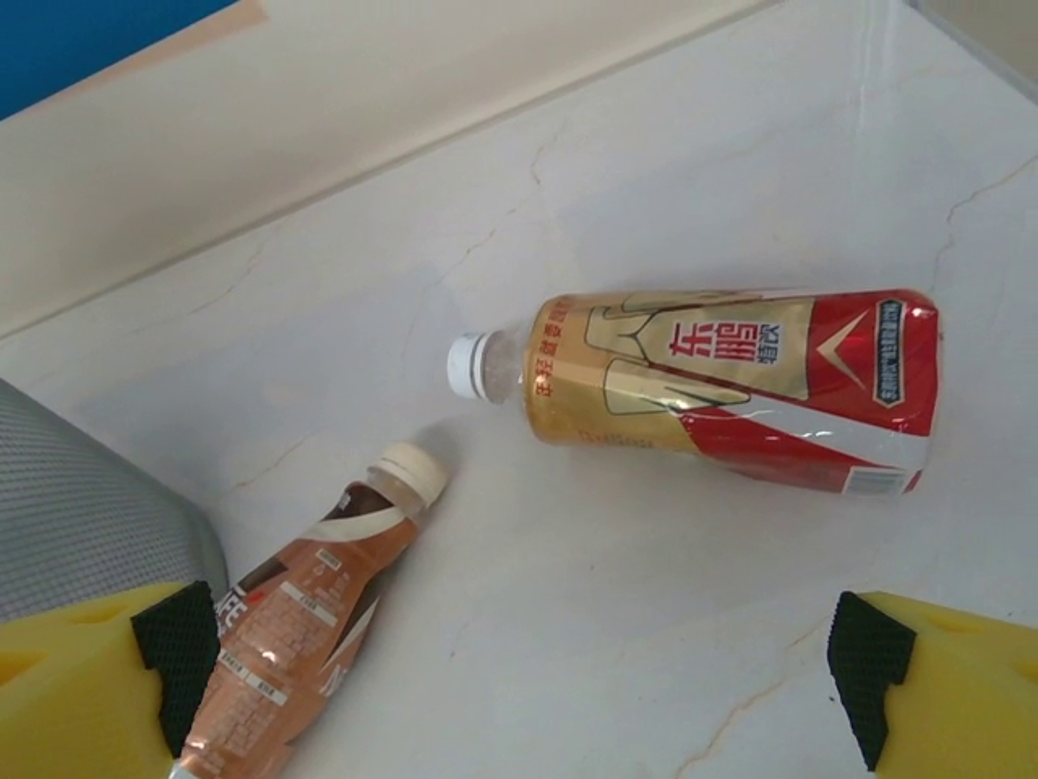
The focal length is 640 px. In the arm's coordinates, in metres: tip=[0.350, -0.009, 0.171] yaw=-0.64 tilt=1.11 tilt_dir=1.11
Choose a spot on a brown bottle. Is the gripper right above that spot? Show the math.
Brown bottle: at (308, 633)
Spot straight below the gripper: (671, 740)
Gap right in the image ~ -0.124 m
Gap up in the image ~ 0.034 m
Image right, in the arm's axes = (cos(yaw), sin(yaw)) = (cos(-0.64), sin(-0.64)) = (0.802, -0.597)
Image up, in the arm's axes = (-sin(yaw), cos(yaw)) = (0.597, 0.802)
Move = gap right * image right + gap up * image up = -0.124 * (0.802, -0.597) + 0.034 * (0.597, 0.802) = (-0.079, 0.101) m
Goal = tip + move = (0.350, -0.009) + (-0.079, 0.101) = (0.271, 0.092) m
Distance to move = sqrt((-0.079)**2 + 0.101**2) = 0.128 m
Lined up (within 0.02 m)? 0.128 >= 0.02, so no
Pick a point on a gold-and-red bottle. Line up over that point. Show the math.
Gold-and-red bottle: at (730, 382)
Spot straight below the gripper: (671, 740)
Gap right in the image ~ 0.041 m
Gap up in the image ~ 0.099 m
Image right, in the arm's axes = (cos(yaw), sin(yaw)) = (cos(-0.64), sin(-0.64)) = (0.802, -0.597)
Image up, in the arm's axes = (-sin(yaw), cos(yaw)) = (0.597, 0.802)
Move = gap right * image right + gap up * image up = 0.041 * (0.802, -0.597) + 0.099 * (0.597, 0.802) = (0.092, 0.055) m
Goal = tip + move = (0.350, -0.009) + (0.092, 0.055) = (0.442, 0.046) m
Distance to move = sqrt(0.092**2 + 0.055**2) = 0.107 m
Lined up before moving (within 0.02 m)? 0.107 >= 0.02, so no
